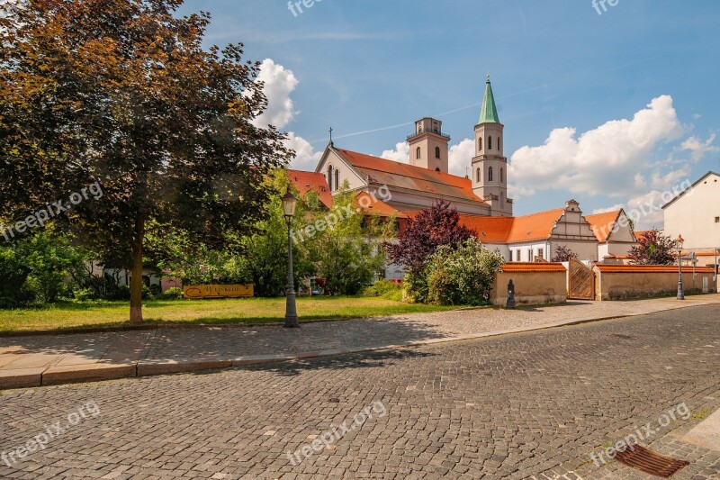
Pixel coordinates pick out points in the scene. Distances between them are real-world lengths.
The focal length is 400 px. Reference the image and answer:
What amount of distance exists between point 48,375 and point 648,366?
1059 cm

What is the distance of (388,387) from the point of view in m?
6.14

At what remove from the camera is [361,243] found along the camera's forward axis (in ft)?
84.0

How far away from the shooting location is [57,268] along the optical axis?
1619 cm

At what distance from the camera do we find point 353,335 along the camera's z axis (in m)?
10.9

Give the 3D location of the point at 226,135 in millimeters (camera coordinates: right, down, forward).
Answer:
(-3388, -2647, 10164)

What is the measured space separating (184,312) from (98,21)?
31.5 ft

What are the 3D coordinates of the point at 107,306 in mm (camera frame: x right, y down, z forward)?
(-10310, 2720, 16375)

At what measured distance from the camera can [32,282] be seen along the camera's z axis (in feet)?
50.6

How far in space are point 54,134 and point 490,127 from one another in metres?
77.7

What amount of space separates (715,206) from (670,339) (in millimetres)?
52208

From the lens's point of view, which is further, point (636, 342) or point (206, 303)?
point (206, 303)

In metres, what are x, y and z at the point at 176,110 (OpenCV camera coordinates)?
(-4.29, -3.03, 9.38)

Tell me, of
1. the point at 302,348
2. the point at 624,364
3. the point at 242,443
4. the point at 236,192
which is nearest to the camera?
the point at 242,443

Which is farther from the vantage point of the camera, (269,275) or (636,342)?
(269,275)

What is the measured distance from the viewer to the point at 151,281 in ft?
73.2

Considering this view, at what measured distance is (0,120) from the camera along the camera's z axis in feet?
28.1

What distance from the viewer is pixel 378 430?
4.50m

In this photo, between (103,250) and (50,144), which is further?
(103,250)

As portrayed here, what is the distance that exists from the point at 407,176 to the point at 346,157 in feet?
39.2

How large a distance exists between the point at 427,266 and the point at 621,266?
12.6 m

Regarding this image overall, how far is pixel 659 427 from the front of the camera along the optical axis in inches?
187

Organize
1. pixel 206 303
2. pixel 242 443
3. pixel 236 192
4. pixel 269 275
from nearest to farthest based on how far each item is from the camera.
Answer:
pixel 242 443
pixel 236 192
pixel 206 303
pixel 269 275
